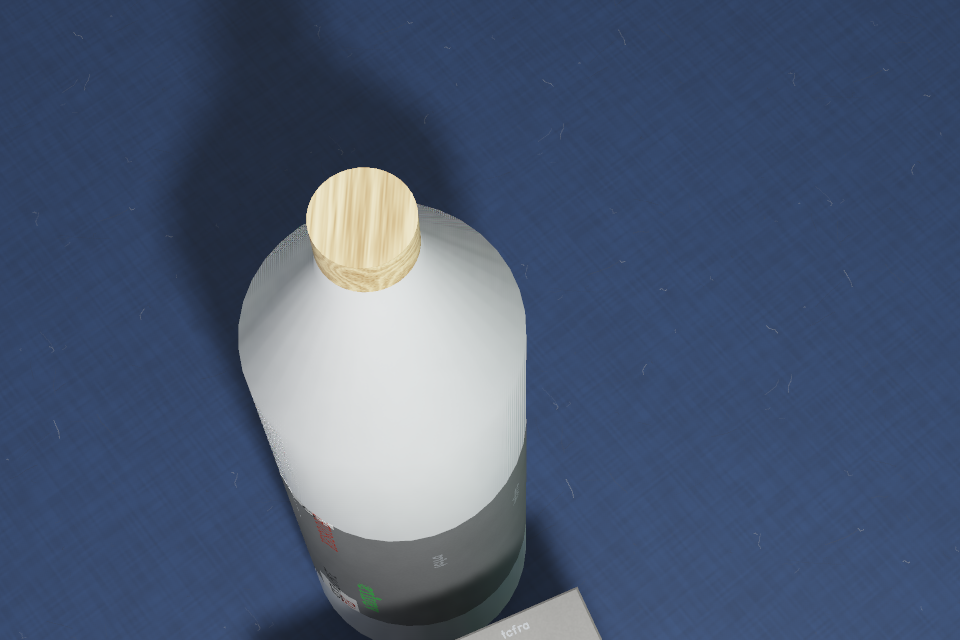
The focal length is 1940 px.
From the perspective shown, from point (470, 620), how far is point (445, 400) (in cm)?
22.4

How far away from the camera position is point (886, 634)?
2.581 ft

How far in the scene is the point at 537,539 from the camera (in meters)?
0.805

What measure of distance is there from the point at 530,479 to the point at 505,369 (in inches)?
9.56

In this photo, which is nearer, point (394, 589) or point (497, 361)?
point (497, 361)

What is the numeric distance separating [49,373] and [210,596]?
0.408 ft

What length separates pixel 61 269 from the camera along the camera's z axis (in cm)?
85.8

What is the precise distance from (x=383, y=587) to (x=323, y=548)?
2.8cm

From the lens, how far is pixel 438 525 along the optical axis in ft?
2.093

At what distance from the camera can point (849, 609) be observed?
791 millimetres

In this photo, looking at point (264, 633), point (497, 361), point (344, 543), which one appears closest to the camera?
point (497, 361)

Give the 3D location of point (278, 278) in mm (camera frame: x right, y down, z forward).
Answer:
(-59, -12, 568)

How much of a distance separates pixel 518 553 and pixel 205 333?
181 millimetres

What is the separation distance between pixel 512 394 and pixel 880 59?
37.6 centimetres

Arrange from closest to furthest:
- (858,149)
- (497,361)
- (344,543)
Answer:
(497,361), (344,543), (858,149)

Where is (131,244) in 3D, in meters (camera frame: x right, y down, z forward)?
(-0.155, -0.034, 0.862)

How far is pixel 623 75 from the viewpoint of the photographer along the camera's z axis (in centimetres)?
89.0

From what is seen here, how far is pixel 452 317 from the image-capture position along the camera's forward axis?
1.818 feet

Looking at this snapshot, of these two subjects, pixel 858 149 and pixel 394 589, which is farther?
pixel 858 149

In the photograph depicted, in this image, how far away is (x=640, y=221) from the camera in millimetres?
861

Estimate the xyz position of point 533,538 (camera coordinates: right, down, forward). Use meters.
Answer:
(0.022, 0.091, 0.806)

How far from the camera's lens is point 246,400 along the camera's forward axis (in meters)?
0.832
